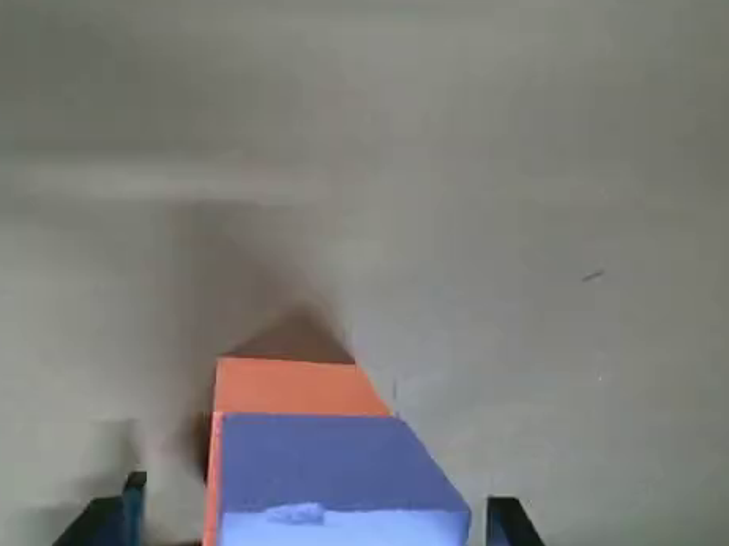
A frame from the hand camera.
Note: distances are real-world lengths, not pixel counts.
Query: From the spot at pixel (x=482, y=78), how far is the spot at pixel (x=267, y=392)?
Result: About 154 mm
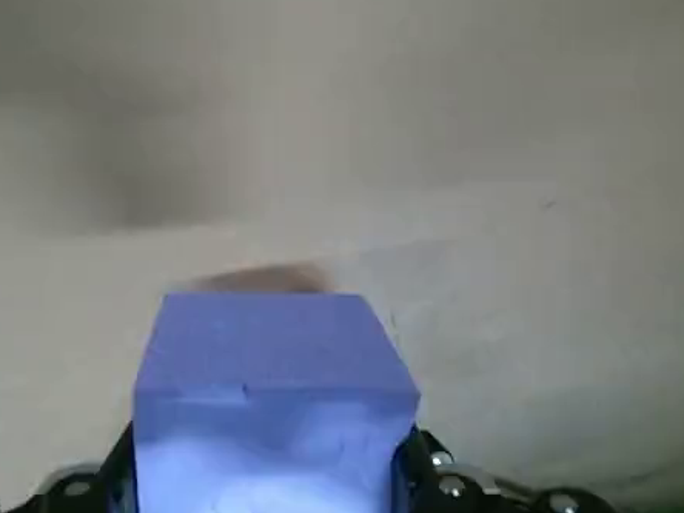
Query: From the spot at pixel (x=499, y=355), how far is the spot at pixel (x=564, y=185)?
Result: About 100 mm
